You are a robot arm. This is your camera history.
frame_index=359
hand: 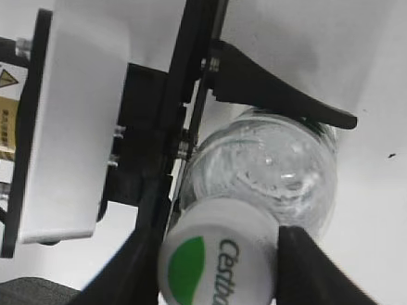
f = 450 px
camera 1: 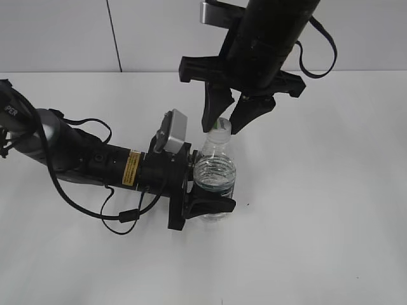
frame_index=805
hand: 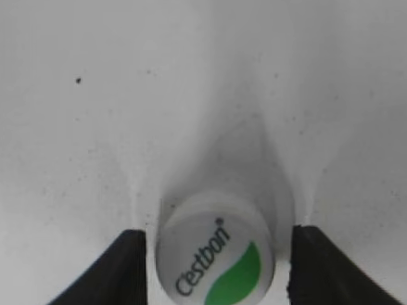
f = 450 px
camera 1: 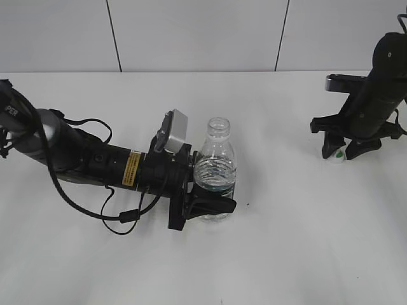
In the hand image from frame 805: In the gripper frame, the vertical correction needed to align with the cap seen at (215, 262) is 0.2 inches up.
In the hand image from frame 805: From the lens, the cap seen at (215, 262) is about 4.4 inches away.
